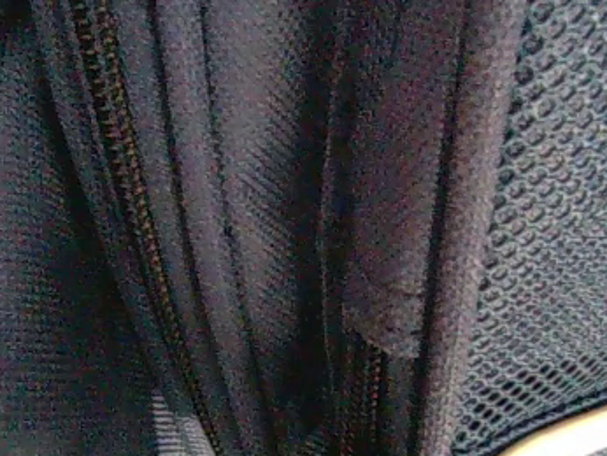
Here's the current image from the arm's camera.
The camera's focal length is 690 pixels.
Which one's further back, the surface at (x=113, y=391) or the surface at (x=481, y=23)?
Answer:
surface at (x=113, y=391)
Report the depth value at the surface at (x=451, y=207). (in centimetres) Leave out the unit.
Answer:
6.8
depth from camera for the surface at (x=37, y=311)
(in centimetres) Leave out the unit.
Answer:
8.1
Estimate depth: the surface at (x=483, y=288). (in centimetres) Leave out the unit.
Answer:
7.4
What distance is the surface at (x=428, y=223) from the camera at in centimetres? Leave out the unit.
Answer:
7.0
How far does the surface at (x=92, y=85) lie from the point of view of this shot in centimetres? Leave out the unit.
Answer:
7.4
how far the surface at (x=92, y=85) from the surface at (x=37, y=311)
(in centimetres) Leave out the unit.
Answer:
2.8
